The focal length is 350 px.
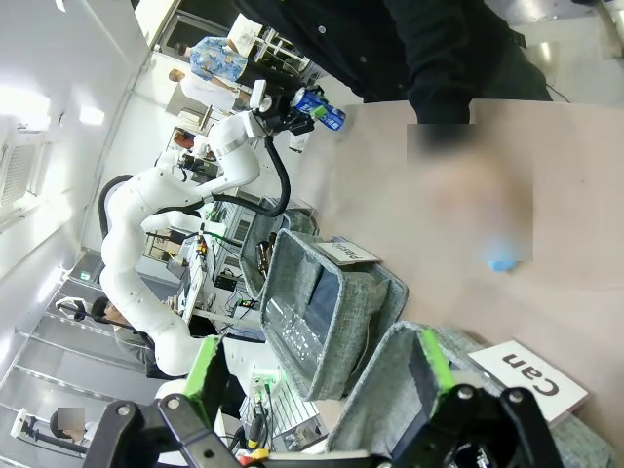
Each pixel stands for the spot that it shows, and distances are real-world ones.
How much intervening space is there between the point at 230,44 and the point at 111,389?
456.5cm

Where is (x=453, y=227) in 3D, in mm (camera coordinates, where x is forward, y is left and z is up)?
(456, -194, 19)

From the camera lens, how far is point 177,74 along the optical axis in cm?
439.6

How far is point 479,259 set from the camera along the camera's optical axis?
40.1 cm

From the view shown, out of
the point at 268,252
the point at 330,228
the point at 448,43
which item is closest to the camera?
the point at 448,43

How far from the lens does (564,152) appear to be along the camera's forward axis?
0.321 metres

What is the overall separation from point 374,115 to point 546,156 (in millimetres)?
460

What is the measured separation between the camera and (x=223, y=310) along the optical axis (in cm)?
306.6

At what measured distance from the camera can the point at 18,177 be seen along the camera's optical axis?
8.274ft

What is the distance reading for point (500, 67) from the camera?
1.833ft

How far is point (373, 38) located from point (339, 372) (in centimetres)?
59.4

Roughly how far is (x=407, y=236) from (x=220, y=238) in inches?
77.47

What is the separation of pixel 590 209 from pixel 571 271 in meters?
0.068

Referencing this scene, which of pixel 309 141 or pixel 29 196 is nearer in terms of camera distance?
pixel 309 141

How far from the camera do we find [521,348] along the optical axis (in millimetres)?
301

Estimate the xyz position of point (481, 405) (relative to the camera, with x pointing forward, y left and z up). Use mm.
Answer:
(92, -52, -51)

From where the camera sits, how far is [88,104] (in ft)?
11.640

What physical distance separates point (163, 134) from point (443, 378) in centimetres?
617.9

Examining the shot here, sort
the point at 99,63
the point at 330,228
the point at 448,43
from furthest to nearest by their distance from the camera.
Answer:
the point at 99,63 → the point at 330,228 → the point at 448,43

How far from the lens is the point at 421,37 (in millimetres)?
423

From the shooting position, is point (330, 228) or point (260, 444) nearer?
point (330, 228)

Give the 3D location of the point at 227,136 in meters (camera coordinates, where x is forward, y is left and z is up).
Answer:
(0.837, 0.212, 0.264)

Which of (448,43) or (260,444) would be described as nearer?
(448,43)
